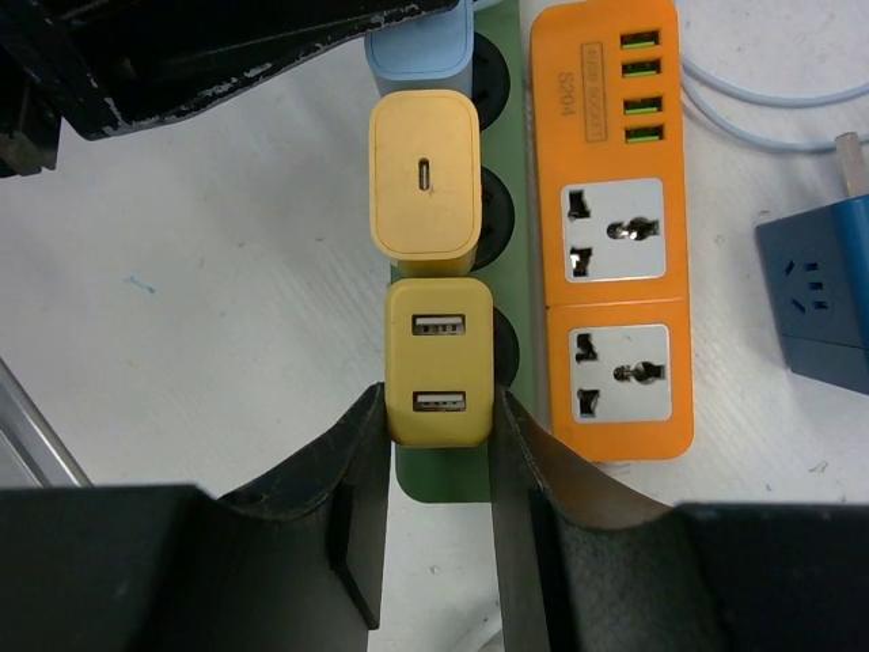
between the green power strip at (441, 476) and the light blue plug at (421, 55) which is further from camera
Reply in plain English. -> In this photo, of the green power strip at (441, 476) and the light blue plug at (421, 55), the more distant one is the green power strip.
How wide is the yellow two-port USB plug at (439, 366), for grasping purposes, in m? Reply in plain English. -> The yellow two-port USB plug at (439, 366) is approximately 0.026 metres in width.
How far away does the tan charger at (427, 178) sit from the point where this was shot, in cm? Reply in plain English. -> The estimated depth of the tan charger at (427, 178) from the camera is 12.8 centimetres.
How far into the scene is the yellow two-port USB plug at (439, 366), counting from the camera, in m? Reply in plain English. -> In camera coordinates, the yellow two-port USB plug at (439, 366) has a depth of 0.130 metres.
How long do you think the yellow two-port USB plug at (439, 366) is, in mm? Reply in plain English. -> A ruler laid along the yellow two-port USB plug at (439, 366) would read about 41 millimetres.
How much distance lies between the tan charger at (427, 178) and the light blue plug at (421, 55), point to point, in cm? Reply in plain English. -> A string stretched from the tan charger at (427, 178) to the light blue plug at (421, 55) would measure 3.3 centimetres.
